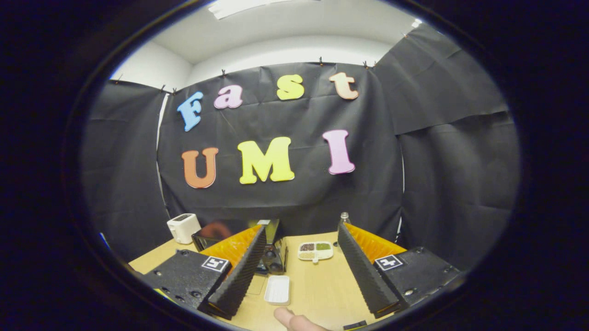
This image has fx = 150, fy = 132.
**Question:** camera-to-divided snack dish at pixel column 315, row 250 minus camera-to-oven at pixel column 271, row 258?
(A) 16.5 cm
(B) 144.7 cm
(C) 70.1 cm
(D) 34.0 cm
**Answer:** (A) 16.5 cm

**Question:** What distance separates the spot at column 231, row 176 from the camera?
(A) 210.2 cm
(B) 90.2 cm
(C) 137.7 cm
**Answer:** (B) 90.2 cm

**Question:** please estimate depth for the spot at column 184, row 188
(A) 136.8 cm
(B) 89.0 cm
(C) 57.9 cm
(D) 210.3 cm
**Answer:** (B) 89.0 cm

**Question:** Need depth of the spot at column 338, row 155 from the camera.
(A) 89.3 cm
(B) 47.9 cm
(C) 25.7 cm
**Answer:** (A) 89.3 cm

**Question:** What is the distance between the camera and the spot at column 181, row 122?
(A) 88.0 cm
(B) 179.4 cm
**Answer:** (A) 88.0 cm

